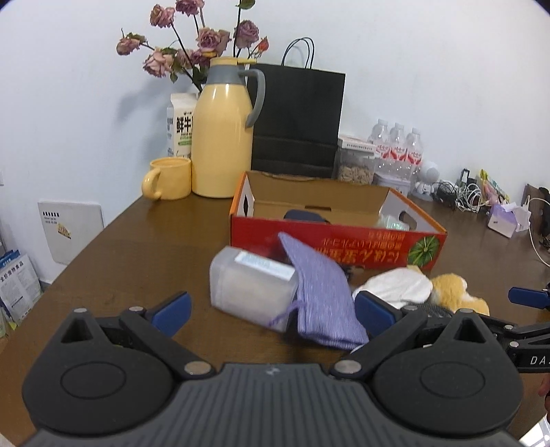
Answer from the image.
What distance is point (342, 174) from the camera at?
[A] 1.097 m
[B] 0.677 m

B

Is point (333, 344) nearer to the point the photo was taken from than point (349, 28)?
[A] Yes
[B] No

A

hey which is further back, point (169, 20) or point (119, 330)
[A] point (119, 330)
[B] point (169, 20)

B

